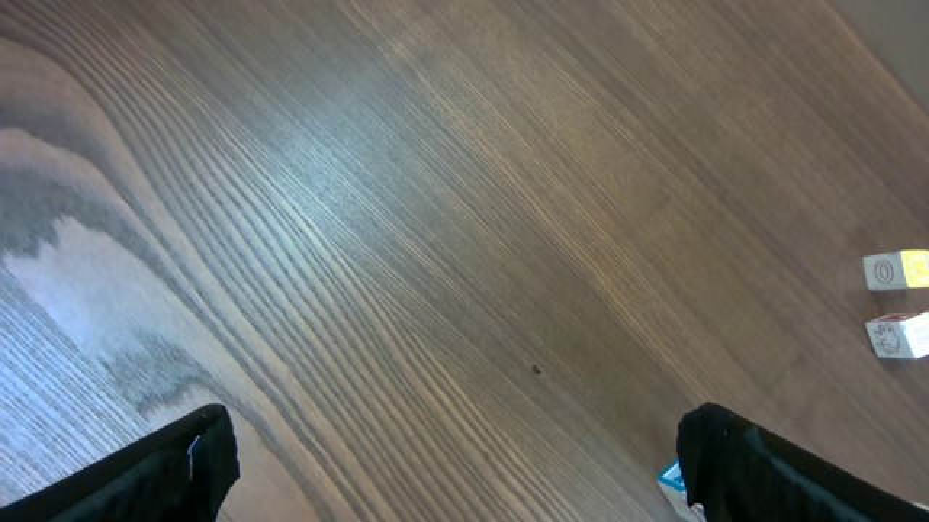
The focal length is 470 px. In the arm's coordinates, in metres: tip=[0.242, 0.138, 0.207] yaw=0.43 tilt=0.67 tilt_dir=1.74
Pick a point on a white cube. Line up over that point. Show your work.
White cube: at (897, 331)
Spot straight below the gripper: (396, 373)
Gap right in the picture ≈ 0.389 m
Gap up in the picture ≈ 0.032 m
Picture right, in the arm's axes = (cos(yaw), sin(yaw)) = (cos(0.43), sin(0.43)) = (0.909, 0.417)
Picture up, in the arm's axes = (-sin(yaw), cos(yaw)) = (-0.417, 0.909)
Move = gap right * picture right + gap up * picture up = 0.389 * (0.909, 0.417) + 0.032 * (-0.417, 0.909) = (0.340, 0.191) m
New position = tip + move = (0.242, 0.138) + (0.340, 0.191) = (0.582, 0.329) m
Distance to move = sqrt(0.340^2 + 0.191^2) = 0.390 m
Lined up before the move (within 0.02 m)? 0.390 >= 0.02, so no
